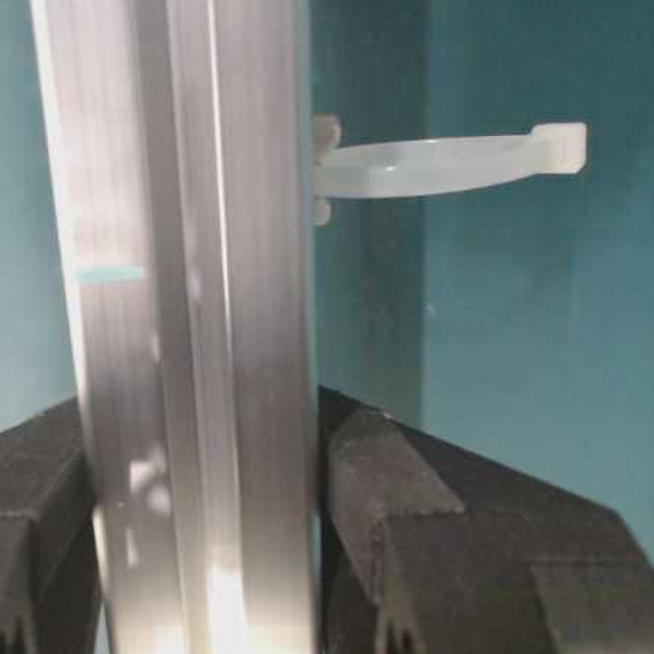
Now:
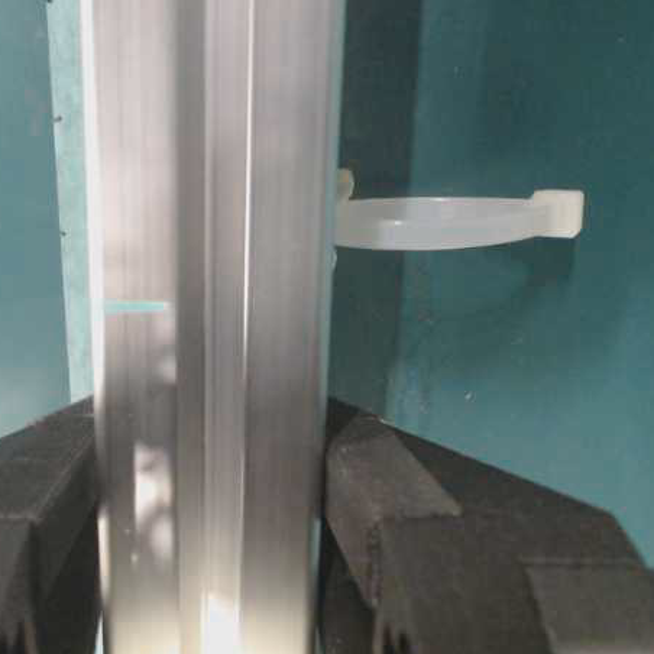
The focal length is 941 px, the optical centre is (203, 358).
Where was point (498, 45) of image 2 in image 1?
out of view
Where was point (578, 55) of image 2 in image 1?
out of view
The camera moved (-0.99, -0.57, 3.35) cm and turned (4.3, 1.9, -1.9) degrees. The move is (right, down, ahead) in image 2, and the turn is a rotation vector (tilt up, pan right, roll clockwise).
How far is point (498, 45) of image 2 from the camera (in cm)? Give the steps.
In image 1: out of view, so can't triangulate
Estimated depth: about 15.6 cm
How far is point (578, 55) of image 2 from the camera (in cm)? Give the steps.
In image 1: out of view, so can't triangulate
Estimated depth: about 15.7 cm
